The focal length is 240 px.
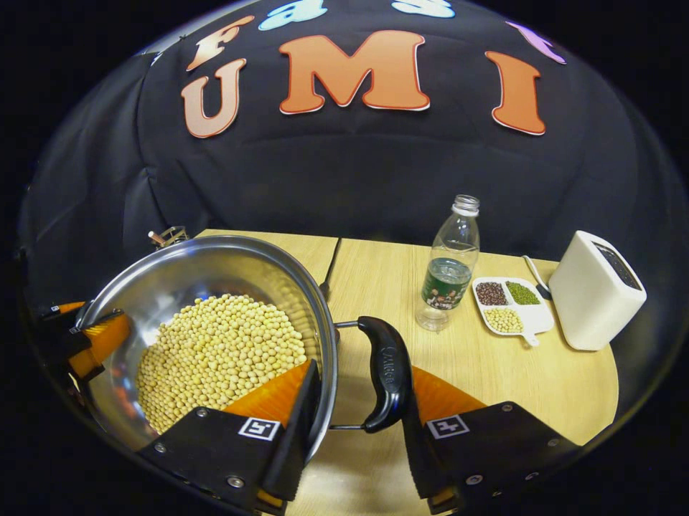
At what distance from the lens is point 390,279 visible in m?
0.443

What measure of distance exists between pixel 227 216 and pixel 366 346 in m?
0.637

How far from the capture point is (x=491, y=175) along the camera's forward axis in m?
0.442

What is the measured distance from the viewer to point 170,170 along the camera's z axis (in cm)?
54.8

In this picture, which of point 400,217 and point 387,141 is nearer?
point 387,141

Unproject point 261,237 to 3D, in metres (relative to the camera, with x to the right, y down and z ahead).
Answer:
(-0.238, -0.067, 0.627)

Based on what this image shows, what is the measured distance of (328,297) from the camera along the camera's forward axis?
0.404 meters

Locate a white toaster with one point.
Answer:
(596, 289)

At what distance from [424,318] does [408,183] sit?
37.3cm

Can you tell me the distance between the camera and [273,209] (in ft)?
2.089

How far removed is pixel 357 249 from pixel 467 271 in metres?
0.320

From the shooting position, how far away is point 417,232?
59.8 cm

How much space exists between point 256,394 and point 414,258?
468 millimetres

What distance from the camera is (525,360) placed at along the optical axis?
232 millimetres

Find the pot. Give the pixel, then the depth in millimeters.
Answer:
(204, 271), 206 millimeters

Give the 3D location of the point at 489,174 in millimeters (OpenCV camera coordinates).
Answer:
(351, -234, 443)

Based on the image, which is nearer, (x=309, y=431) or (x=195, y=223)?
(x=309, y=431)

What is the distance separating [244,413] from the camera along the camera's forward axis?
0.227 ft

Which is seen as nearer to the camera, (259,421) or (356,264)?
(259,421)

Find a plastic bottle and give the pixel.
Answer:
(449, 268)
